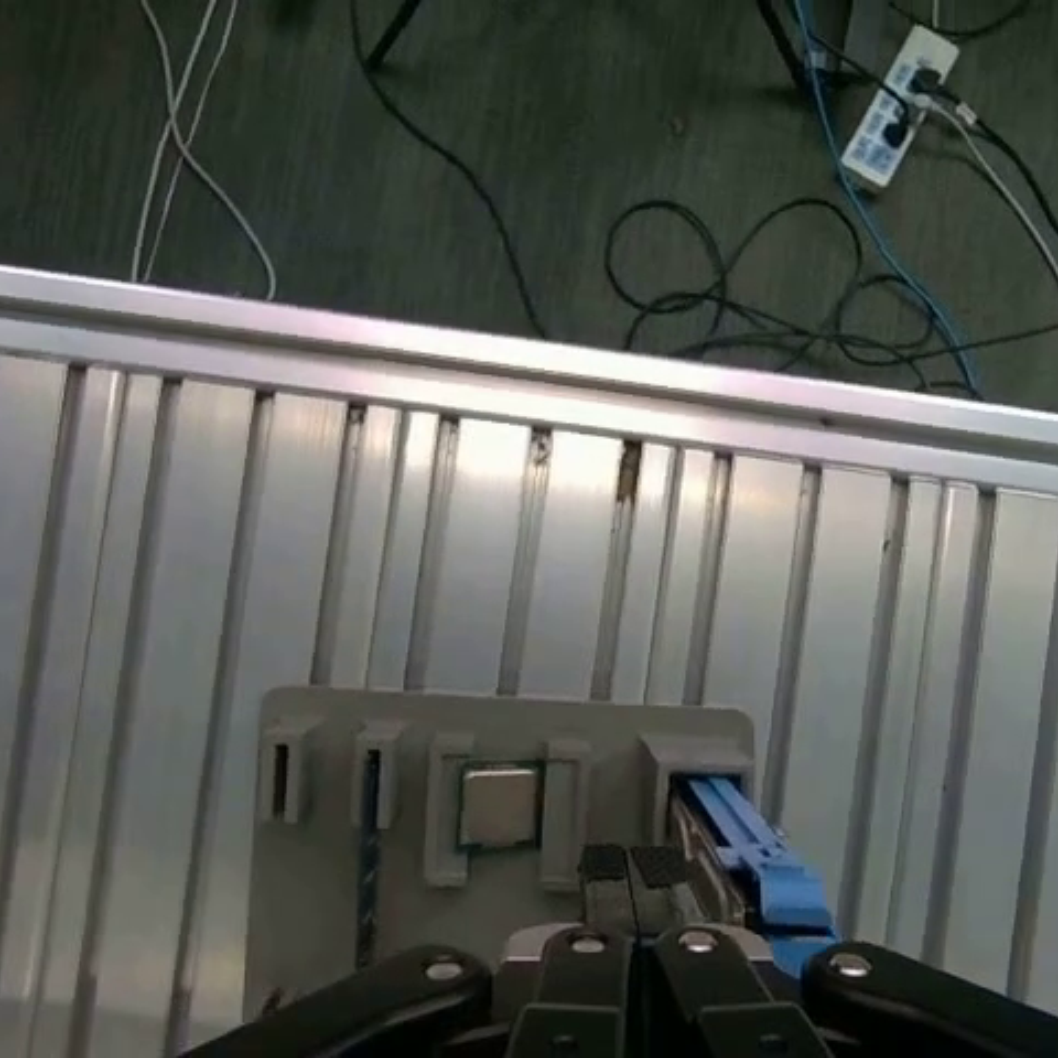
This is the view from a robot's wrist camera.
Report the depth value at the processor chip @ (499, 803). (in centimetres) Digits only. 35.6
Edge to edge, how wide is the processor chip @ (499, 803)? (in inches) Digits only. 1.2
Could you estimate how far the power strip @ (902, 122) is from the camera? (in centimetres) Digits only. 122.7
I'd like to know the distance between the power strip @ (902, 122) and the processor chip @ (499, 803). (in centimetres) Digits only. 122.1
